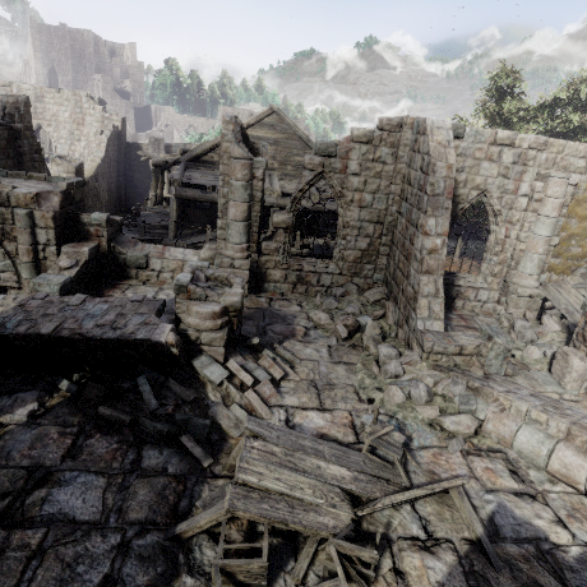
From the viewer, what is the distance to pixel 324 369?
32.3ft

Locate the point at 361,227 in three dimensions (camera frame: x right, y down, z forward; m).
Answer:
(2.28, -2.19, 13.41)

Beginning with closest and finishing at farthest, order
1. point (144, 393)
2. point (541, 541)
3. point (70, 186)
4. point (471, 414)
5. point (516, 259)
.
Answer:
point (541, 541) < point (144, 393) < point (471, 414) < point (70, 186) < point (516, 259)

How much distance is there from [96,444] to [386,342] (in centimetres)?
721

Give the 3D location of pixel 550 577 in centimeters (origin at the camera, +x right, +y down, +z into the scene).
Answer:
(353, 388, 552)

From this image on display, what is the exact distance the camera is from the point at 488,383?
28.7 ft

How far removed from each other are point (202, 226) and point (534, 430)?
17388 millimetres

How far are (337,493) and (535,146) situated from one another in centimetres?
1218

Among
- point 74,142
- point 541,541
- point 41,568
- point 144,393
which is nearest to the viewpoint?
point 41,568

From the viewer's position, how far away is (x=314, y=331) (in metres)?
11.7

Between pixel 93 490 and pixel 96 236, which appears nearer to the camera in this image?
pixel 93 490

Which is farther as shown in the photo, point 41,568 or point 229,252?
point 229,252

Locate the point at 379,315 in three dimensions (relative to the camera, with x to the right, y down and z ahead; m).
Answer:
(2.55, 0.64, 11.89)

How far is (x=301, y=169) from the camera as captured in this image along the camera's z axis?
21.0 m

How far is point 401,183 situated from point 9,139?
18014mm

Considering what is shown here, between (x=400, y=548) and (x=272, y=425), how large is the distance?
245 cm

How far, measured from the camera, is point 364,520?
6.07 metres

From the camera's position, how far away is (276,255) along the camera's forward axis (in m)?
13.7

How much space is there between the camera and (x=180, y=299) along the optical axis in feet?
28.1

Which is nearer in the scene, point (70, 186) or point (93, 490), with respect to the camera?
point (93, 490)

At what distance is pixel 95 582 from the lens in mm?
4919

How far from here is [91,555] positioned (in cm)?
521

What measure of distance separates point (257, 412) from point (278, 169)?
15.5 metres
